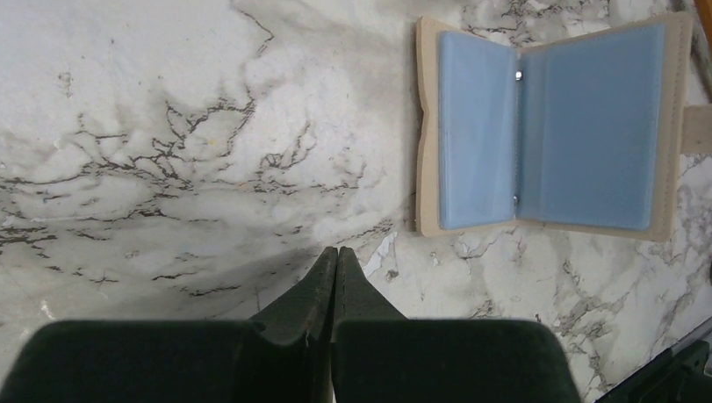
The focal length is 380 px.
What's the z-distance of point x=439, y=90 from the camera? Around 184mm
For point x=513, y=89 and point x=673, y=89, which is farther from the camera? Point x=513, y=89
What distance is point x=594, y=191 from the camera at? Around 195mm
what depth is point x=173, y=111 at Around 128mm
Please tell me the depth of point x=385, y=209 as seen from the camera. Around 179mm
